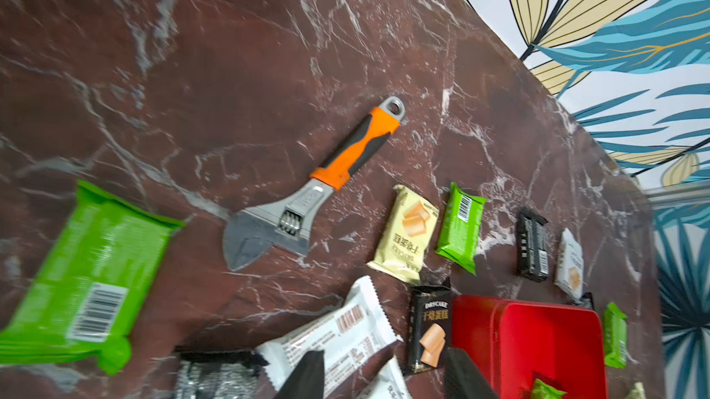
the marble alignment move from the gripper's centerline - 13.8 cm to the left, 7.3 cm up
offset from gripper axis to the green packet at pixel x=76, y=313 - 15.4 cm to the left, 2.5 cm down
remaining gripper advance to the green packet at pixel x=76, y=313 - 4.2 cm
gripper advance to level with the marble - 15.0 cm
